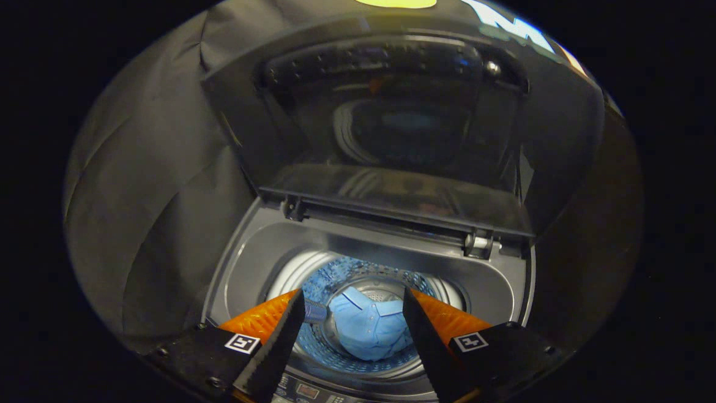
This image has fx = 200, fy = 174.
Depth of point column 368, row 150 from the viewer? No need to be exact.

0.15 meters.

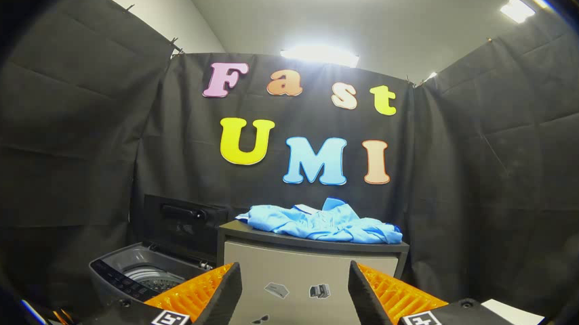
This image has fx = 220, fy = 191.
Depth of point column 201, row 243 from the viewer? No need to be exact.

0.62 meters.

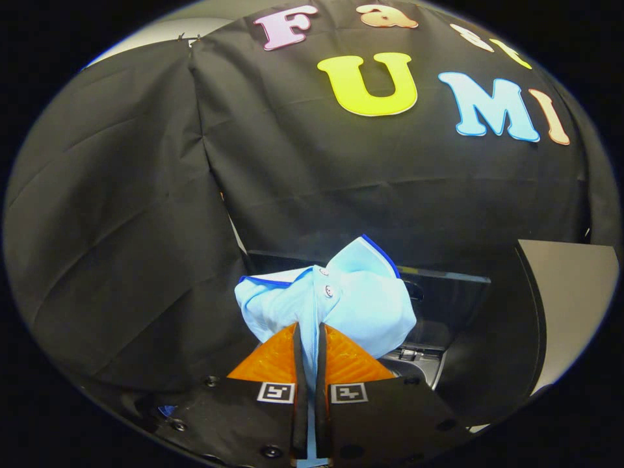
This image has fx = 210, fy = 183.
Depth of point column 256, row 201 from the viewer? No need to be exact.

0.72 meters.

